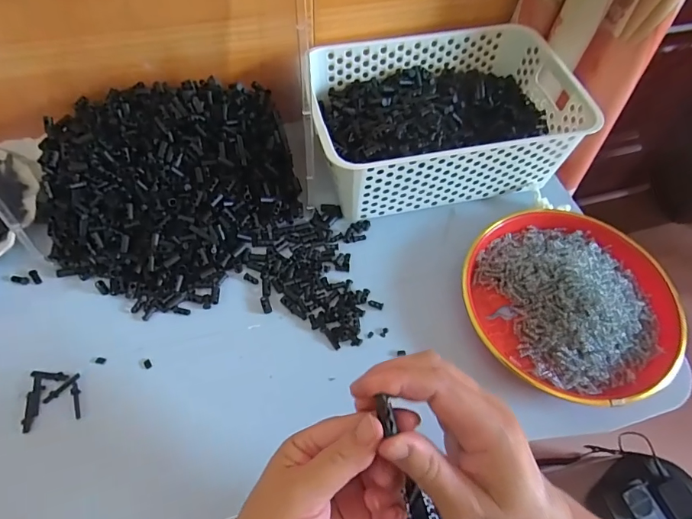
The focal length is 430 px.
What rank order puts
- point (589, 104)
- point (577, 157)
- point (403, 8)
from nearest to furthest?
point (589, 104)
point (403, 8)
point (577, 157)

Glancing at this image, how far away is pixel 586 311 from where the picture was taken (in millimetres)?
434

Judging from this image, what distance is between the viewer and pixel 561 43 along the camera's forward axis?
542mm

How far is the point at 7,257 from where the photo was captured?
456 mm

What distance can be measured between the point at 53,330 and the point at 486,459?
1.373 ft

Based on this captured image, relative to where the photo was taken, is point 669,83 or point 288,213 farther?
point 669,83

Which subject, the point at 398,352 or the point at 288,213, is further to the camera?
the point at 288,213

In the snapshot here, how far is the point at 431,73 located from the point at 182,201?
365 mm

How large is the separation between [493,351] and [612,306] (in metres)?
0.133

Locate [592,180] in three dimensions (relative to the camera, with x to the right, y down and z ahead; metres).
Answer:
(1.058, -0.340, 1.846)

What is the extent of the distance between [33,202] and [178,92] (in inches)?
8.25

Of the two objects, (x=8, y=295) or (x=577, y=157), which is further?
(x=577, y=157)

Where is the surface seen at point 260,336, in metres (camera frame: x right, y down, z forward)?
(-0.088, 0.079, 0.441)

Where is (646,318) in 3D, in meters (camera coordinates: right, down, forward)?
(0.317, 0.062, 0.453)

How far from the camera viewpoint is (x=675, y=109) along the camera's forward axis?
1.405 metres

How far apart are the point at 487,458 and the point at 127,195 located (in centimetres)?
44.1

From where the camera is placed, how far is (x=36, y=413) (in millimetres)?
387

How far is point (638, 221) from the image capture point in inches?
67.33

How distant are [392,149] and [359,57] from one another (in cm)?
17.2

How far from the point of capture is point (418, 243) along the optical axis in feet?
1.696

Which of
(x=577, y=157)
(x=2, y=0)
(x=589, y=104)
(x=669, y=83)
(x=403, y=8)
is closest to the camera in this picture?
(x=2, y=0)

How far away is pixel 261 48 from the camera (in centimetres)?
50.5

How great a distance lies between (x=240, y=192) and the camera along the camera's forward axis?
48.7 cm
